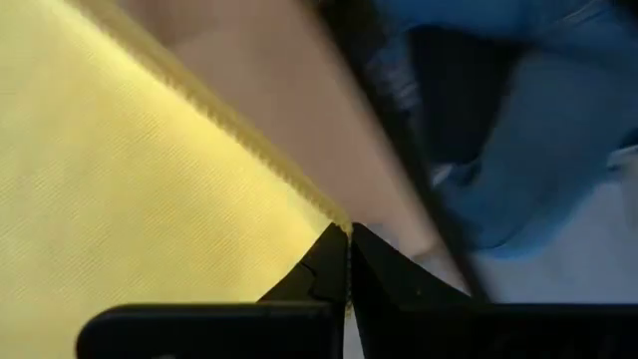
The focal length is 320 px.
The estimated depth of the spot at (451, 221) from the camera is 22.2 centimeters.
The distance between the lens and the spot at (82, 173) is 16.4 centimeters.
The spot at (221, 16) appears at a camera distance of 19.3 centimeters.
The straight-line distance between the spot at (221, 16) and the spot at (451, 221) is 19.8 centimeters.
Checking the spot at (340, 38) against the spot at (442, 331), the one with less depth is the spot at (442, 331).
